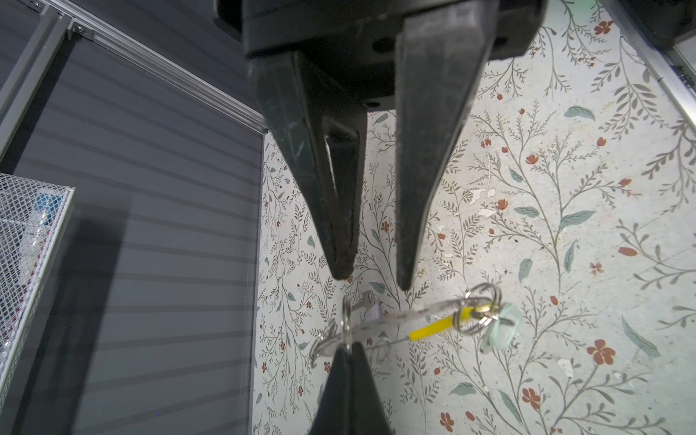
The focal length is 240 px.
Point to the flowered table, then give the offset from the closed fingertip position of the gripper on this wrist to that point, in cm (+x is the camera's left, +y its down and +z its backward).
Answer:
(564, 210), offset (-22.7, -5.8, -16.0)

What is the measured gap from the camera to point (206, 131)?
2.227 feet

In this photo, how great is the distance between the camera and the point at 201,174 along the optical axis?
634 millimetres

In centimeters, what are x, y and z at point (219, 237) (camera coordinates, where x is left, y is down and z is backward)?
(32.8, 4.7, -62.5)

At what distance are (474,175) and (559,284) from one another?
145 millimetres

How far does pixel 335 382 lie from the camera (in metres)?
0.074

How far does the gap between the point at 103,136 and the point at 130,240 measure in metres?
0.211

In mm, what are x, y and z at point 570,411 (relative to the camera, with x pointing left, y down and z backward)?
(-203, 164, -222)

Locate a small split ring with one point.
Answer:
(345, 320)

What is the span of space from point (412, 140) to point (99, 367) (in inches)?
24.08

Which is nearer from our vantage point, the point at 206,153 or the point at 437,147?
the point at 437,147

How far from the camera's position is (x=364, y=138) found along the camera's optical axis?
4.89 inches

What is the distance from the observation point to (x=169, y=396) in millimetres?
466

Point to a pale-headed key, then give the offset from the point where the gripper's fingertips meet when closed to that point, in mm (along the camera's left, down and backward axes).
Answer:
(503, 334), offset (-168, 66, -168)

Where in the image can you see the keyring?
[414,313]

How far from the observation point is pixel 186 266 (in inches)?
21.67

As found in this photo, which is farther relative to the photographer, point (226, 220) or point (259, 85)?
point (226, 220)

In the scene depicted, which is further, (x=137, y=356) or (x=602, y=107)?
(x=137, y=356)

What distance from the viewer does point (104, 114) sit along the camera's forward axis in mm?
514

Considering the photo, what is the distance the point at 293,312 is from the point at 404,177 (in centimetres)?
48.9

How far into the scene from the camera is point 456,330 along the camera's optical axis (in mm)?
288
